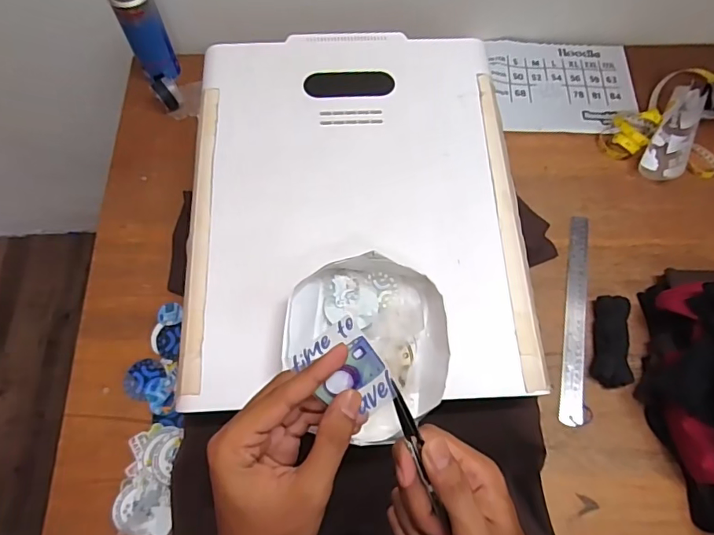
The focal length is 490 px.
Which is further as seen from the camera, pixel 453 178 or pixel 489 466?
pixel 453 178

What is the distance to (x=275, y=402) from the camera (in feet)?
0.963

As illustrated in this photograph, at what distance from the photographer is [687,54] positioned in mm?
1008

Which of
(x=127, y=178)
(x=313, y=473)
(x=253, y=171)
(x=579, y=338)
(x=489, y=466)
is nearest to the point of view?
(x=313, y=473)

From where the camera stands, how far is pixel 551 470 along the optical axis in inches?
25.37

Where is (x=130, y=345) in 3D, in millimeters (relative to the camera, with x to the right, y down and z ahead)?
(-322, 111, 698)

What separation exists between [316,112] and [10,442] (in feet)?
4.635

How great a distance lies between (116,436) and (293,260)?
1.152 feet

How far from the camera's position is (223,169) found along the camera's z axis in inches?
24.38

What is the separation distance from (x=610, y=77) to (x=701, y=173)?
23.9cm

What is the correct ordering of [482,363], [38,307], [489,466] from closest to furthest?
[489,466] < [482,363] < [38,307]

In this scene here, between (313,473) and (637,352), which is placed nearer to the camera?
(313,473)

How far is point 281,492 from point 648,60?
3.661 ft

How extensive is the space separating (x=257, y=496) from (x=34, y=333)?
5.301 feet

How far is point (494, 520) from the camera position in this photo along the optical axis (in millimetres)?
312

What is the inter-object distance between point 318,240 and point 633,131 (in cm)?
59.1

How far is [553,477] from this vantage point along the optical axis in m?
0.641

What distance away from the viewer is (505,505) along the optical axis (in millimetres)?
319

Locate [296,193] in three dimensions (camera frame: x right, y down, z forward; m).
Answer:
(-0.075, -0.092, 0.611)

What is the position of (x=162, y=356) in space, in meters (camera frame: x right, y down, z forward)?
(-0.277, 0.127, 0.697)

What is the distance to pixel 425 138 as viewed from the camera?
64.5 cm

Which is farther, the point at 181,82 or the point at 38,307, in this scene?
the point at 38,307

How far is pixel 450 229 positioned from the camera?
0.600 m
